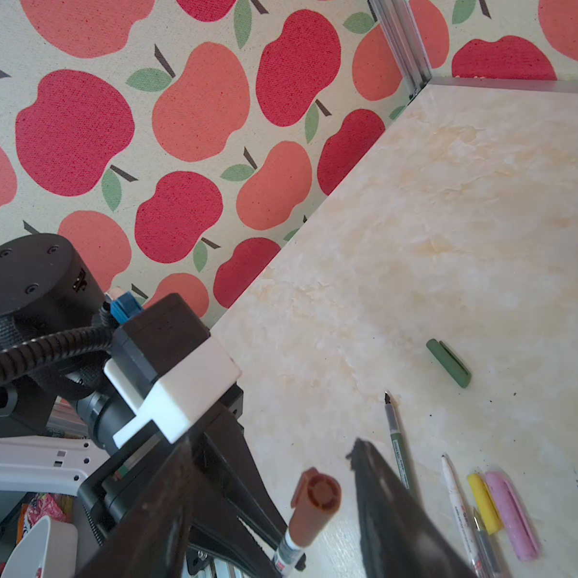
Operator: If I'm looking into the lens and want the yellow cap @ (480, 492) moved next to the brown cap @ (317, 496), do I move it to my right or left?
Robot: right
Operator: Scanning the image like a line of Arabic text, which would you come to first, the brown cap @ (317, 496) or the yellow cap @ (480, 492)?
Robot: the yellow cap
